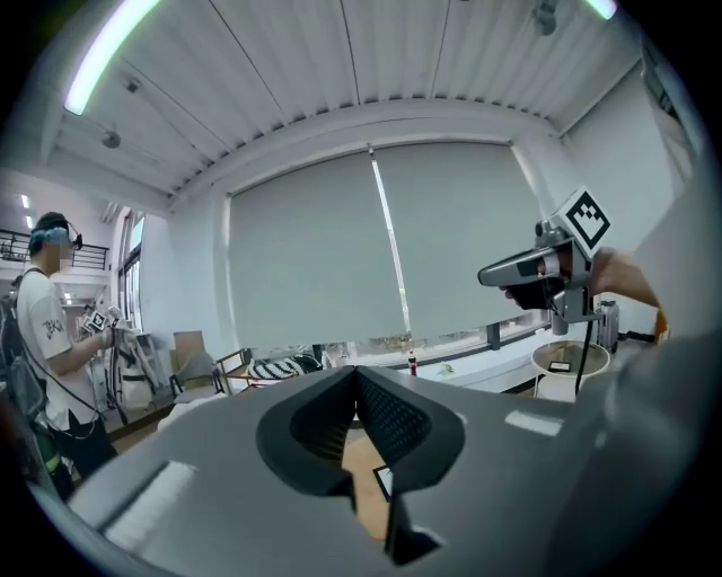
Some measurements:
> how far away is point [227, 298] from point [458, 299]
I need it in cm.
225.5 cm.
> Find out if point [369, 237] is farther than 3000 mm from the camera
No.
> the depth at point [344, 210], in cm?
146.2 cm.
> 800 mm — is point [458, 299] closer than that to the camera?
No.
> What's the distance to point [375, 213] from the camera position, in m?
1.426 m.
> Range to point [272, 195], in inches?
61.9 in.
